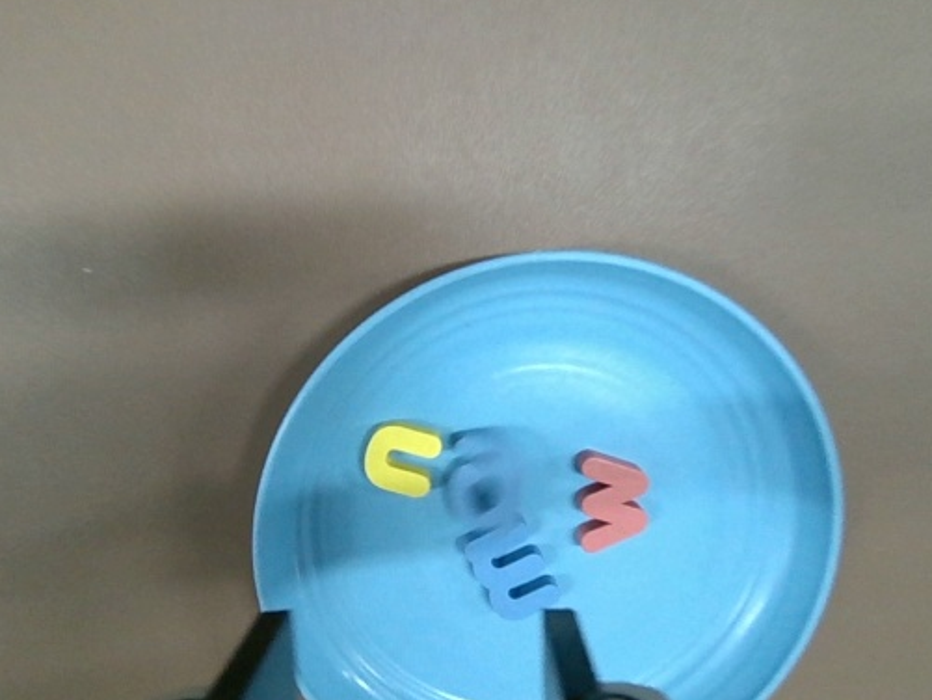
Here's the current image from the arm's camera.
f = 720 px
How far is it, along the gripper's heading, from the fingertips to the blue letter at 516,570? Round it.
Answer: Approximately 0.09 meters
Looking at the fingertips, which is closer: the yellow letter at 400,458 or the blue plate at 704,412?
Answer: The yellow letter
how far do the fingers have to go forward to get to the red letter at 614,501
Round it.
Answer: Approximately 0.09 meters
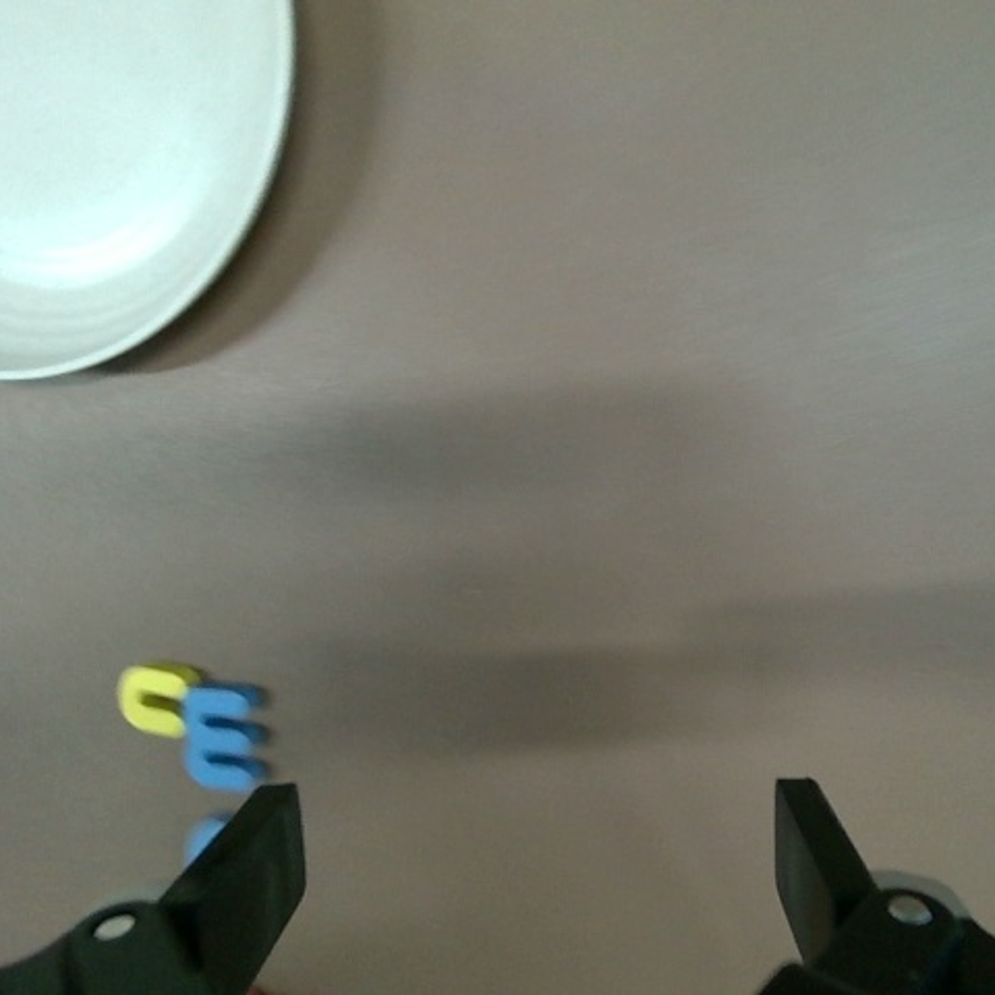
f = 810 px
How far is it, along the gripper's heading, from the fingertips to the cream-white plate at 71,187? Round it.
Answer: Approximately 0.11 meters
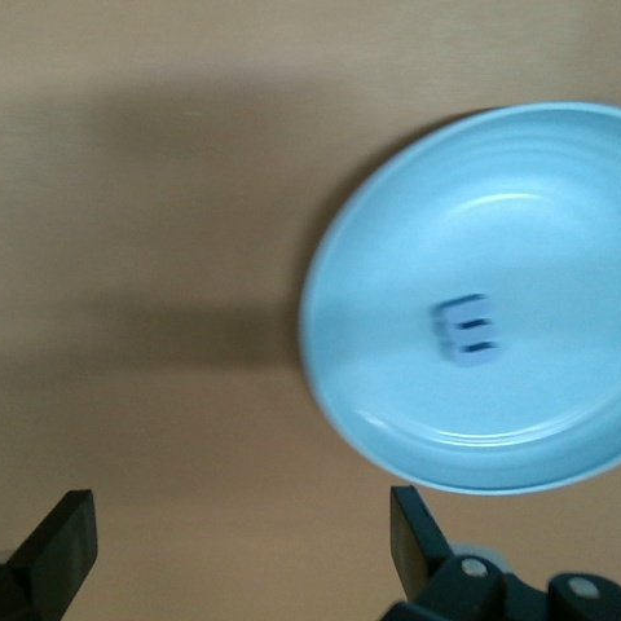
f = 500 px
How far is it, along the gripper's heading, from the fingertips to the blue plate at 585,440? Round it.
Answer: Approximately 0.10 meters
